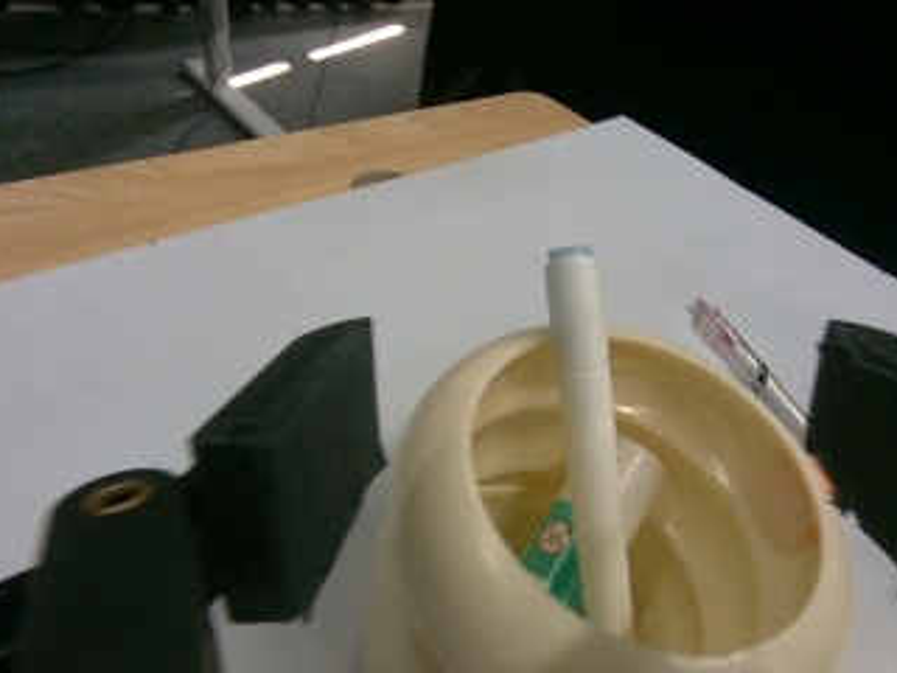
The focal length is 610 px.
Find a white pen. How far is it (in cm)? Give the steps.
Pixel: (573, 284)
Endpoints: (566, 443), (614, 437)
Size in the image = sqrt((614 - 566)^2 + (443 - 437)^2) = 48 px
Physical size ≈ 1.1 cm
Depth = focal length * physical size / size in the image = 610 * 1.1 / 48 = 14.0 cm
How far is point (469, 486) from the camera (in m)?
0.11
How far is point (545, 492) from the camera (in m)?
0.19
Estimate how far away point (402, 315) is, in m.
0.28
